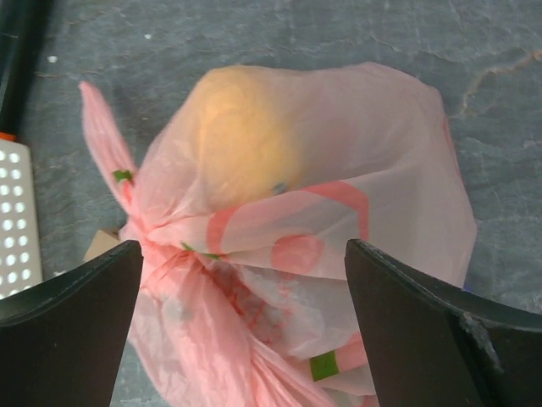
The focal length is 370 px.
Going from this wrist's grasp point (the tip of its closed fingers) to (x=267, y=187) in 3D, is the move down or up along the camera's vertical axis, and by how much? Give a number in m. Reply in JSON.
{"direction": "up", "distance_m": 0.025}

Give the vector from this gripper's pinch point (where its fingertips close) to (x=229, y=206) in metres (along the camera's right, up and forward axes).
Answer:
(-0.009, 0.016, 0.030)

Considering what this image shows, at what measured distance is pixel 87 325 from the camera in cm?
9.5

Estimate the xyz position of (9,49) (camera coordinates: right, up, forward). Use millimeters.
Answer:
(-232, 137, 307)

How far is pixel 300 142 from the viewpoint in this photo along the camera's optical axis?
0.184 metres

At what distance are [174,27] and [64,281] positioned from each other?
283mm

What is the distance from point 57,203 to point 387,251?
0.297 m

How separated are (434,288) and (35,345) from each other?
0.093 m

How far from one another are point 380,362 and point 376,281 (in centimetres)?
2.4

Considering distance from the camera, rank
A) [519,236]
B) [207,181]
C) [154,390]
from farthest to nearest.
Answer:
[154,390] > [519,236] > [207,181]

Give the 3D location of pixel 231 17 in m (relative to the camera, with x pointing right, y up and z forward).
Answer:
(-0.034, 0.158, 0.308)

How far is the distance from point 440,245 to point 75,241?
30.0cm

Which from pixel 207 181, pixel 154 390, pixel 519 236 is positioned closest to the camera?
pixel 207 181

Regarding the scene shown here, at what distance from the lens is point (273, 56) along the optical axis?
304mm

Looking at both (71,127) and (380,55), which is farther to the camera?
(71,127)

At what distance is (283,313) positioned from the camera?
191mm

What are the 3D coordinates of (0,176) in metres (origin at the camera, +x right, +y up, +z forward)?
(-0.226, 0.022, 0.288)

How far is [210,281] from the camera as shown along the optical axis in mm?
201

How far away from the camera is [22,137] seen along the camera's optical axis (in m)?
0.333

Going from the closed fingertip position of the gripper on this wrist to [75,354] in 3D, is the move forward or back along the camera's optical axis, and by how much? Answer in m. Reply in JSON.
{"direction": "back", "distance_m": 0.060}

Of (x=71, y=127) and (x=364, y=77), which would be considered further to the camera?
(x=71, y=127)

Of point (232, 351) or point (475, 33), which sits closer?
point (232, 351)

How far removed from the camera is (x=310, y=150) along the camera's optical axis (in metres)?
0.182

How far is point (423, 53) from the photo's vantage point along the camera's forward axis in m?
0.290

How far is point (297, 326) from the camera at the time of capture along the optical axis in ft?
0.619

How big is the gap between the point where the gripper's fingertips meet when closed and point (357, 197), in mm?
62

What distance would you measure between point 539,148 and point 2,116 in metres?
0.442
